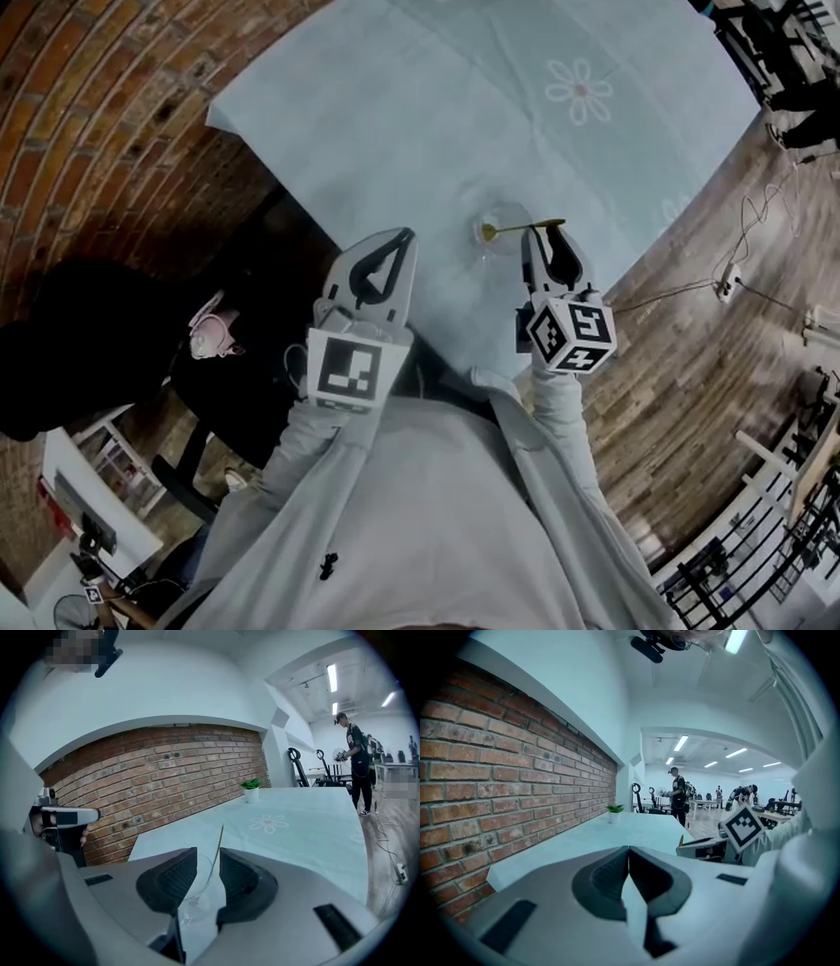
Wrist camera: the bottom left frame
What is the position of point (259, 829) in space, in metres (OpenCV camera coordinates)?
(0.180, 0.112, 0.332)

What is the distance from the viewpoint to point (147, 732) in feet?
1.733

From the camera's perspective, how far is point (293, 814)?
339mm

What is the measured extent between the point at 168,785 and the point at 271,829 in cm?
60.7

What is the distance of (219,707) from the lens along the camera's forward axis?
62.1 cm

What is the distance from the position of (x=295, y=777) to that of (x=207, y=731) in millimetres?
1302

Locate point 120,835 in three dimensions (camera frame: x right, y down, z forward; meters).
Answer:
(-0.566, 0.234, 0.477)

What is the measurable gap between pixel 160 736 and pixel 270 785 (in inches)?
49.33

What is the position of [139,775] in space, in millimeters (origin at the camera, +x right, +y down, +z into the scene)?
(-429, -144, 532)

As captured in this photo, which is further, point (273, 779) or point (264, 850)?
point (273, 779)

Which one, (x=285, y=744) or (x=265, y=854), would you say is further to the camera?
(x=285, y=744)

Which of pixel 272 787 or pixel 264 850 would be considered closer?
pixel 264 850

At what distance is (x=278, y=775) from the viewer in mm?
1015

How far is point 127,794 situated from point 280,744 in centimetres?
151.1

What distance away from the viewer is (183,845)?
14.01 inches

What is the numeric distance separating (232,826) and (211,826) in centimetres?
10.7

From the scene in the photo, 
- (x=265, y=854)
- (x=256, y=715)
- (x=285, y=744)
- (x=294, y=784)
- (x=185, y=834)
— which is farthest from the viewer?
(x=294, y=784)

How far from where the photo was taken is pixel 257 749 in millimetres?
1000

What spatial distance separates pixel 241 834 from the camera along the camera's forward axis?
334 millimetres

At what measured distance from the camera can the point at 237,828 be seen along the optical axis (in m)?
0.381

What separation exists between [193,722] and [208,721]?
0.391ft

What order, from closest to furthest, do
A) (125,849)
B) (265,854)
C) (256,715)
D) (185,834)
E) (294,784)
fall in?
(265,854) → (185,834) → (125,849) → (256,715) → (294,784)

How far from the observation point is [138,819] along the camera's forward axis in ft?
1.756
